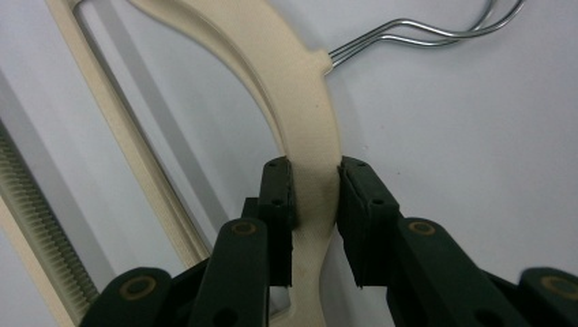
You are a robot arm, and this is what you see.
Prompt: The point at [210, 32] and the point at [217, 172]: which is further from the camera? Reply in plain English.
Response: The more distant is the point at [217, 172].

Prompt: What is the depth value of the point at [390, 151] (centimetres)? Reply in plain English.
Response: I'd estimate 11.3 centimetres.

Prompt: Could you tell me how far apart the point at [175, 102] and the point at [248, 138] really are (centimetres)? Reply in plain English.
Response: Estimated: 3.2 centimetres.

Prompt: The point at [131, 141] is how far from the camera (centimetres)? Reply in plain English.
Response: I'd estimate 11.4 centimetres.

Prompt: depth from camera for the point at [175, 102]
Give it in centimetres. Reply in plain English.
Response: Estimated at 11.5 centimetres.

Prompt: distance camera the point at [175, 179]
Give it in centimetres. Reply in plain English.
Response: It's 11.7 centimetres away.

